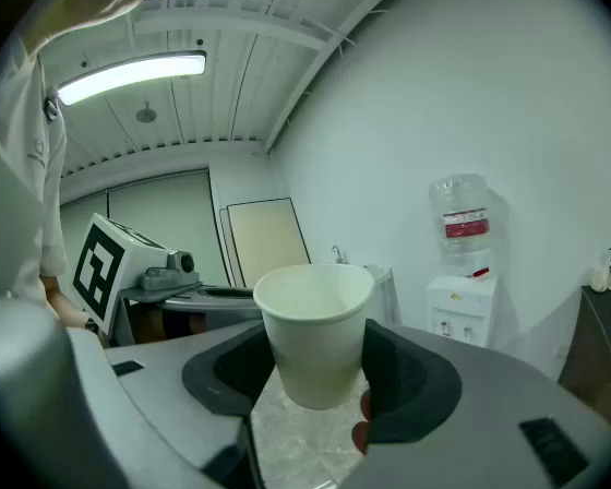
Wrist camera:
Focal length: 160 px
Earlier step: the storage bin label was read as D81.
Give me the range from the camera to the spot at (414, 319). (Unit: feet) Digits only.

3.2

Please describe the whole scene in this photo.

A gripper holds a pale cup in a room with white walls and a long ceiling light. A water dispenser with a large clear bottle stands against the wall on the right, and a person in light clothing is partly visible on the left. A cube-shaped block with a black and white marker pattern is also on the left.

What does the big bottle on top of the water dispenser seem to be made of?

It seems to be made of clear plastic.

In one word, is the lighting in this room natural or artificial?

Artificial

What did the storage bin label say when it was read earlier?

The storage bin label said D81.

